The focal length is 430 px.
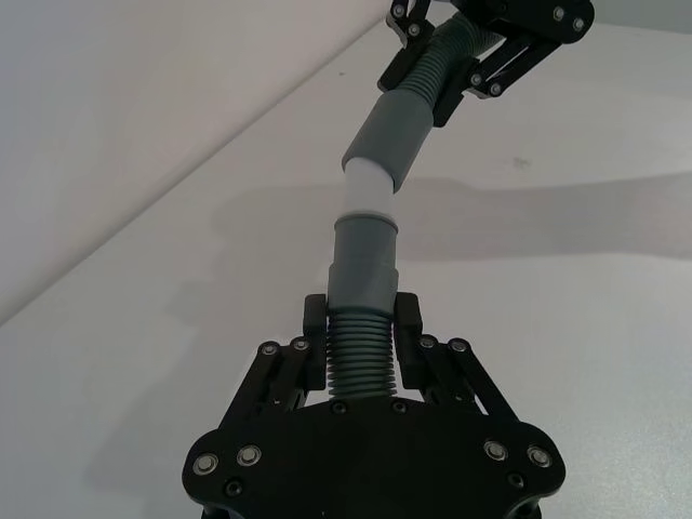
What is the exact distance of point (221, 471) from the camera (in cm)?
9.5

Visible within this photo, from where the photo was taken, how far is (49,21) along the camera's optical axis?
10.73 inches

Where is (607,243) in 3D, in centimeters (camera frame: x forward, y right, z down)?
(35.7, 22.2, -1.5)

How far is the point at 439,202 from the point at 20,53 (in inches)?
12.97

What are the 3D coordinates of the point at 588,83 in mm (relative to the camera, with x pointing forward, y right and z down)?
(570, 330, -240)

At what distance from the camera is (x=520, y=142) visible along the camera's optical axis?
1.538ft

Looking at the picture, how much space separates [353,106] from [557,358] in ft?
1.275

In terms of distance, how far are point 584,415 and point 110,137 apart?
39.8cm

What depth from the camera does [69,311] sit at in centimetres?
29.8

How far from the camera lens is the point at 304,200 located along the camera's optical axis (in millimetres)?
390

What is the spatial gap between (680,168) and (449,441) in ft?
1.538

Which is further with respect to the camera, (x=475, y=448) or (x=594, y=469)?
(x=594, y=469)

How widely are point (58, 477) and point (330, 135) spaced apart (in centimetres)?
38.8

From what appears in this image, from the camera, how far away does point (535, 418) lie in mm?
252

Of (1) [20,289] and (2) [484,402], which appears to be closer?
(2) [484,402]

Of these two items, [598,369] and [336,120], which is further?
[336,120]

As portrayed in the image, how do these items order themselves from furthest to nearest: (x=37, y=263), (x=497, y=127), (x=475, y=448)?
(x=497, y=127) → (x=37, y=263) → (x=475, y=448)

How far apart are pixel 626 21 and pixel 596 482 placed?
801 millimetres

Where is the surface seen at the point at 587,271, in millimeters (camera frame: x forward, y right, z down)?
(336, 193, 8)

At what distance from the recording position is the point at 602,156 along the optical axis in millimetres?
444

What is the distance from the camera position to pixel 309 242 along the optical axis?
349mm

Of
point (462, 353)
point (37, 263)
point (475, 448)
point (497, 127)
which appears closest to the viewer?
point (475, 448)

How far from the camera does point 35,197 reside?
30.4cm
